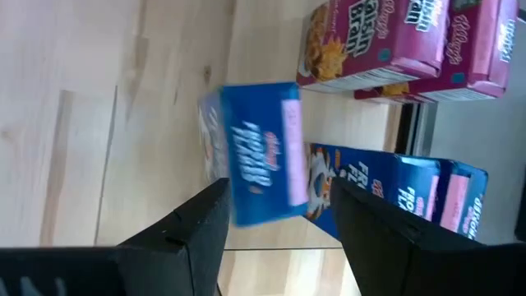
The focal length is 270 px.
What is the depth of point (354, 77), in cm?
20.2
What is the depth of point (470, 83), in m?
0.185
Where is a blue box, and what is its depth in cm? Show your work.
Location: (259, 152)
Edges: (248, 85), (258, 223)
Apparent size = √((258 - 248)² + (223 - 85)²) = 138 px
Physical size ≈ 6.8 cm
Distance from the camera = focal length · physical size / apparent size = 270 · 6.8 / 138 = 13.3 cm
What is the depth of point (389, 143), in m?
0.375
